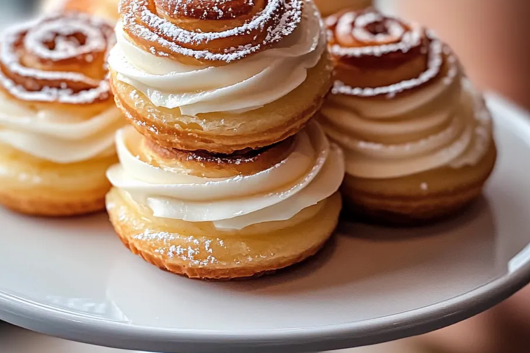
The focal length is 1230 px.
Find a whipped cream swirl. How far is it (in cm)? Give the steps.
Pixel: (238, 191)
Opposite edges: (116, 187), (341, 181)
Apparent size = sqrt((341 - 116)**2 + (187 - 181)**2) = 225 px
Real size ~ 6.7 cm
Depth = focal length * real size / apparent size = 1230 * 6.7 / 225 = 36.6 cm
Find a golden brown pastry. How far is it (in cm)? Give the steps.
Pixel: (225, 205)
Opposite edges: (108, 208), (339, 199)
Apparent size = sqrt((339 - 108)**2 + (208 - 199)**2) = 231 px
Real size ~ 6.9 cm
Depth = focal length * real size / apparent size = 1230 * 6.9 / 231 = 36.7 cm
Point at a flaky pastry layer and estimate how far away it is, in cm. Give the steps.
Pixel: (218, 244)
Opposite edges: (119, 237), (322, 244)
Apparent size = sqrt((322 - 119)**2 + (244 - 237)**2) = 203 px
Real size ~ 6.1 cm
Depth = focal length * real size / apparent size = 1230 * 6.1 / 203 = 37.0 cm
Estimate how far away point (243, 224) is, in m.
0.363
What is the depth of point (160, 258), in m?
0.364
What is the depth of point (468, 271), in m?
0.367
